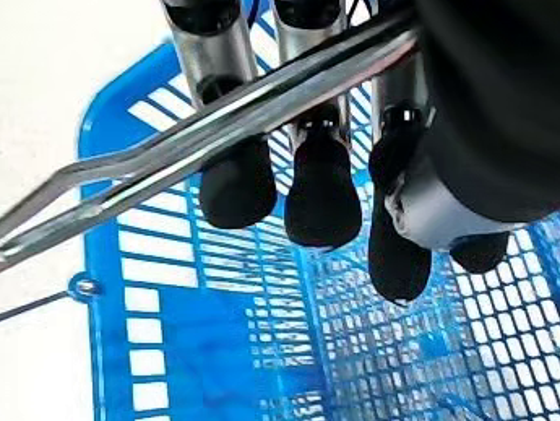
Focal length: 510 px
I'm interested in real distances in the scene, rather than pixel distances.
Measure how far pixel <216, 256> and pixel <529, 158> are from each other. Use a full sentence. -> Pixel <529, 158> lies at a distance from pixel <216, 256> of about 28.8 cm.
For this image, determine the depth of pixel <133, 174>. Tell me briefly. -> Pixel <133, 174> appears at a camera distance of 11.0 cm.
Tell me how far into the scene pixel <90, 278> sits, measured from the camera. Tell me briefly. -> Pixel <90, 278> sits 24.2 cm from the camera.
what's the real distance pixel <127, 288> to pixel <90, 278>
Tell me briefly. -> The estimated distance from pixel <90, 278> to pixel <127, 288> is 2.5 cm.
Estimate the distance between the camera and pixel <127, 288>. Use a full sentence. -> The distance between the camera and pixel <127, 288> comes out to 26.4 cm.
